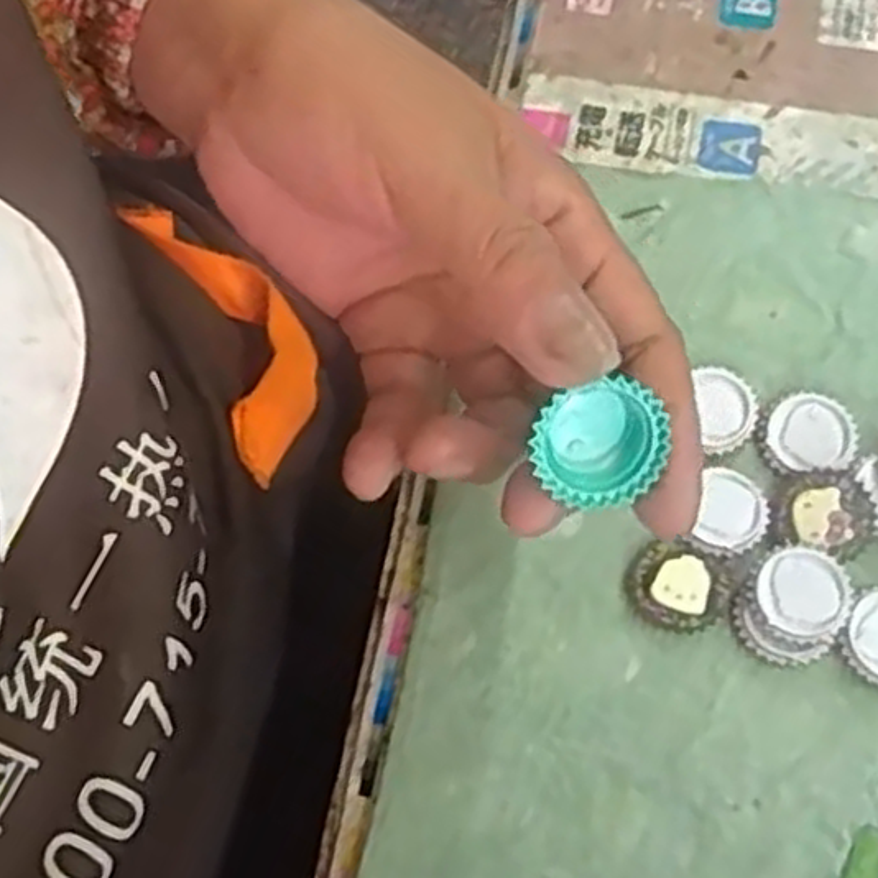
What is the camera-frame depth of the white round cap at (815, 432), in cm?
33.1
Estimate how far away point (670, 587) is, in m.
0.313
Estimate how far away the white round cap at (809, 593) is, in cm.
31.1
